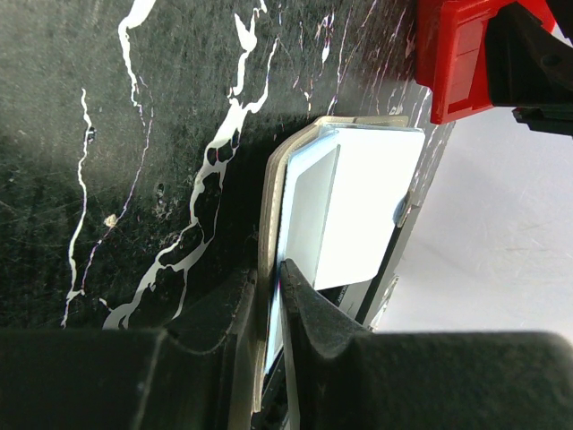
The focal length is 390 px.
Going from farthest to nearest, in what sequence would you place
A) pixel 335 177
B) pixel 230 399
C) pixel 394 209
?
pixel 394 209 → pixel 335 177 → pixel 230 399

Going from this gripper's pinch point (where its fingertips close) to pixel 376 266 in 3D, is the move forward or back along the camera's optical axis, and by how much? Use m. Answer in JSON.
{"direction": "forward", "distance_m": 0.100}

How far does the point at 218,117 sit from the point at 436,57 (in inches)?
7.85

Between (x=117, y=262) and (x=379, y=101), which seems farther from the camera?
(x=379, y=101)

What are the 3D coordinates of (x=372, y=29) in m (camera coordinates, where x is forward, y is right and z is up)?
(0.194, 0.043, 0.093)

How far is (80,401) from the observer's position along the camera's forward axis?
0.03 metres

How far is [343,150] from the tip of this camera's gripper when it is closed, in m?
0.07

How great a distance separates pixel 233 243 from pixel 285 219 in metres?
0.03

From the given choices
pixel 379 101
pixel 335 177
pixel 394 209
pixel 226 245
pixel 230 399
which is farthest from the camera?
pixel 379 101

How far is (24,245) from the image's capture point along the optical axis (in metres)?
0.08

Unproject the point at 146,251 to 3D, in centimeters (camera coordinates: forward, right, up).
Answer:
(10.9, -4.0, -1.0)

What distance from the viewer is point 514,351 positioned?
0.03m

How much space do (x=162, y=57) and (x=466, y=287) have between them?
828 mm

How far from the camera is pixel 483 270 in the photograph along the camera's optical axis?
0.77m

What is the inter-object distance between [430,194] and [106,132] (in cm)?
78.9

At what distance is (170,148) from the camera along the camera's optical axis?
0.10 meters

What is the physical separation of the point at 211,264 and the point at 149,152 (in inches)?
2.33

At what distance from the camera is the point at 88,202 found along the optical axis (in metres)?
0.09

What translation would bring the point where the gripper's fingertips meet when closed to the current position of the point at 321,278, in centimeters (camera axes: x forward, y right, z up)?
(6.6, 2.7, -1.6)

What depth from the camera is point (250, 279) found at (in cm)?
11.6

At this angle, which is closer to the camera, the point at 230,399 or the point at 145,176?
the point at 230,399

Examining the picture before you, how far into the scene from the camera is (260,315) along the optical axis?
138mm

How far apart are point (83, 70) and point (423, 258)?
32.71 inches

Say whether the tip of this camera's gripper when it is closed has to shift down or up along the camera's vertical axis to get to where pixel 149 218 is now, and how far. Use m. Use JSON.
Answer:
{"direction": "up", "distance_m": 0.018}

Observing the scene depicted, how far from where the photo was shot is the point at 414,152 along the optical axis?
0.21 m

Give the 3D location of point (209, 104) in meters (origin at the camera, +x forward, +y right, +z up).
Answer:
(0.109, -0.022, 0.031)

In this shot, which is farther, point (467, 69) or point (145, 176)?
point (467, 69)
